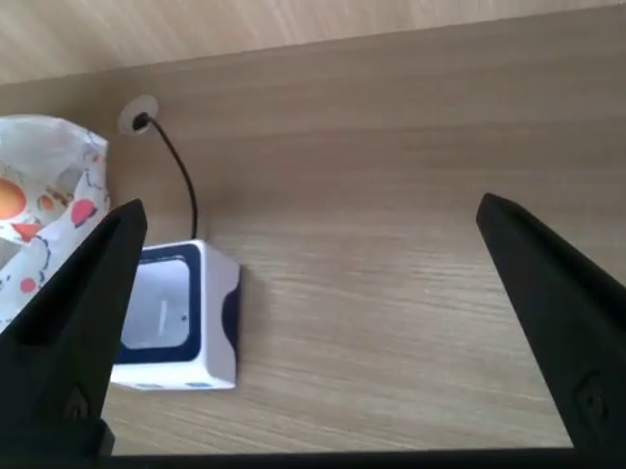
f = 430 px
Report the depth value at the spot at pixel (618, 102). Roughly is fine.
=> That's 14 in.
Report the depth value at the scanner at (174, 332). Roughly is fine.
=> That's 12 in.
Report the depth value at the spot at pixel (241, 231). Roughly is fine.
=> That's 16 in.
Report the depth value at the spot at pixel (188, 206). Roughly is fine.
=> That's 17 in.
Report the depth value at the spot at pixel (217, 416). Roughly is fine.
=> That's 13 in.
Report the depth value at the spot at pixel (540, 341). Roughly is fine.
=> That's 4 in.
